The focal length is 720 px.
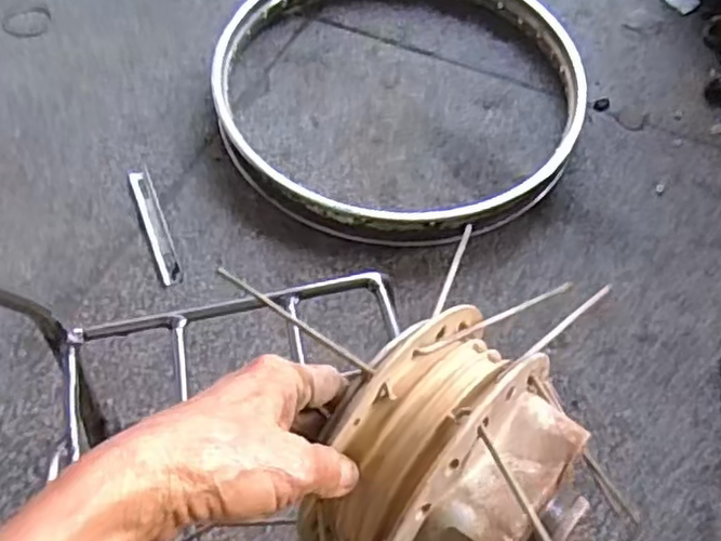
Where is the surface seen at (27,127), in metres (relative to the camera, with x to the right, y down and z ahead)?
(-0.409, -0.178, 0.922)

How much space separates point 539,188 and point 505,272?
0.12m

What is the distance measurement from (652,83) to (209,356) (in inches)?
27.61

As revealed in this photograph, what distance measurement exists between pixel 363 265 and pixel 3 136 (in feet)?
1.57

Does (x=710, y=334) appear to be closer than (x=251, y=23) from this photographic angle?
Yes

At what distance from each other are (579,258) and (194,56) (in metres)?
0.58

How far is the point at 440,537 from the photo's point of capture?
1.125ft

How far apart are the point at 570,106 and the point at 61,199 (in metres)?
0.63

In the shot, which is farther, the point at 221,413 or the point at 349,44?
the point at 349,44

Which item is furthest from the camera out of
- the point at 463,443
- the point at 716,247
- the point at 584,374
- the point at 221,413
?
the point at 716,247

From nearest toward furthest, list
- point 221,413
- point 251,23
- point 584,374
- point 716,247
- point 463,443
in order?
1. point 221,413
2. point 463,443
3. point 584,374
4. point 716,247
5. point 251,23

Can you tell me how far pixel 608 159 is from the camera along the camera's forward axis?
2.979 ft

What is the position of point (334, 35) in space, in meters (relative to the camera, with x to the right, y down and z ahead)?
(-0.036, -0.338, 1.030)

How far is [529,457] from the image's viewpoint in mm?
358

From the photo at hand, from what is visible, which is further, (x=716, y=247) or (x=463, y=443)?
(x=716, y=247)

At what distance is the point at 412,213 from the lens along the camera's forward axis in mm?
825

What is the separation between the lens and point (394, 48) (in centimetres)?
102.0

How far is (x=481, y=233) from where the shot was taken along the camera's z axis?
2.757 ft

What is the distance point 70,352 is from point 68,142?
0.45m

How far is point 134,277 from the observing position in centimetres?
80.2

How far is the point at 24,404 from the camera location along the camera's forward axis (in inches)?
28.45

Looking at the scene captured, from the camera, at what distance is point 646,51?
1025 mm

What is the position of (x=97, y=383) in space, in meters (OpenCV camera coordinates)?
(-0.255, 0.110, 0.737)
